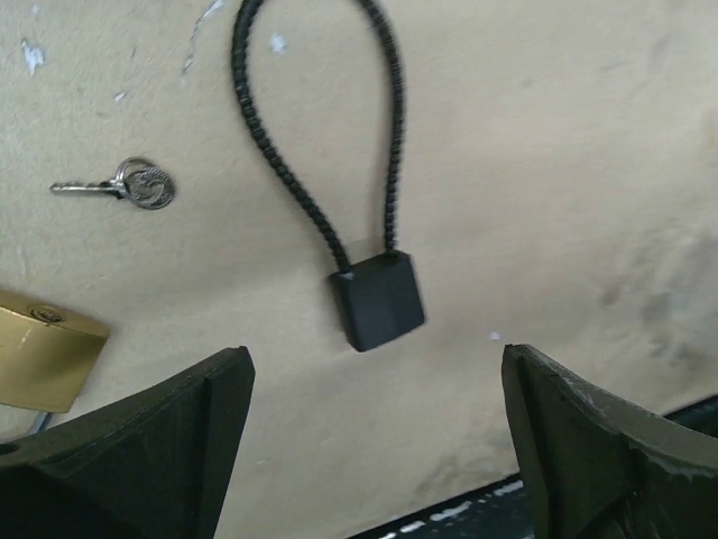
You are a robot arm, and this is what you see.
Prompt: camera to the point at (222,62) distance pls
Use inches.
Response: 6.5 inches

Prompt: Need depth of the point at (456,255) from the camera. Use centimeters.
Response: 21.9 centimeters

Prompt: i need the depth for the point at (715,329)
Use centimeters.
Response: 31.3 centimeters

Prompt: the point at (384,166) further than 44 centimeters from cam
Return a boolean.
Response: False

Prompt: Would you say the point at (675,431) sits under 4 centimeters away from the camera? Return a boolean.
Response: False

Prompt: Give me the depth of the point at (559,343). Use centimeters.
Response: 26.0 centimeters

